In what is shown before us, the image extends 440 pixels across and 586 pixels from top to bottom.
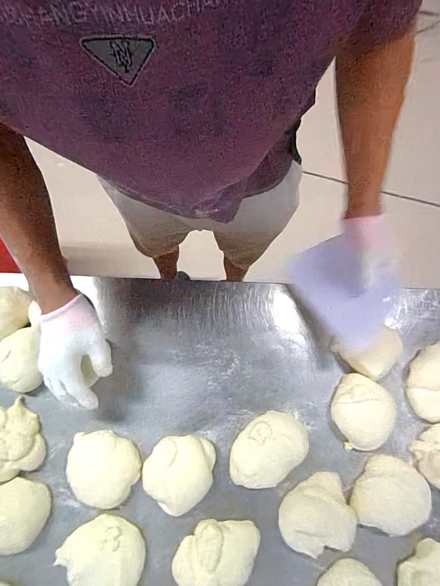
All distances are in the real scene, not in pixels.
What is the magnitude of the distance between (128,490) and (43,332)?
0.28 meters

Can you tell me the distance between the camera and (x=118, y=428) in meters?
0.49

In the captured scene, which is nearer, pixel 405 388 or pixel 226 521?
pixel 226 521

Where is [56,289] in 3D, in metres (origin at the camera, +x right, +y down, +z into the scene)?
(-0.219, -0.005, 0.398)

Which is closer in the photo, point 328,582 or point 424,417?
point 328,582

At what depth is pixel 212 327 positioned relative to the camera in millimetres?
547

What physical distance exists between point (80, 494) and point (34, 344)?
24.9 centimetres

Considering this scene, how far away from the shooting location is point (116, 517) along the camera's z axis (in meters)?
0.45

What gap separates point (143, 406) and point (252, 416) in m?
0.19

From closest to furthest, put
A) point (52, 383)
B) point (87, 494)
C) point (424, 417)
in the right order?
point (52, 383), point (87, 494), point (424, 417)

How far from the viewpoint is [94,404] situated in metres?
0.42

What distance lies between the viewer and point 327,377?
52.7 centimetres

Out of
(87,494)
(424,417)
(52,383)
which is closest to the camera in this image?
(52,383)

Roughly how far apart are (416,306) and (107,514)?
64.4 centimetres

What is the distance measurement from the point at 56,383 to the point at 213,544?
0.33 meters

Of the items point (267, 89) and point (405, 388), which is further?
point (405, 388)

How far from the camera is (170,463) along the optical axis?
44.3 cm

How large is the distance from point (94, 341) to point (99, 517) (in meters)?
0.28

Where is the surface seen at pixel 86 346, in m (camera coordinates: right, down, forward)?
(-0.182, 0.072, 0.403)

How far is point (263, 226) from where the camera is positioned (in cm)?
65.4

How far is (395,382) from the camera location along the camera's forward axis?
0.53 m

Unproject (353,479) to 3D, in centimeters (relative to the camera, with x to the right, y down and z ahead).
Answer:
(21.4, 30.1, 47.6)

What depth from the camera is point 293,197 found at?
634 millimetres
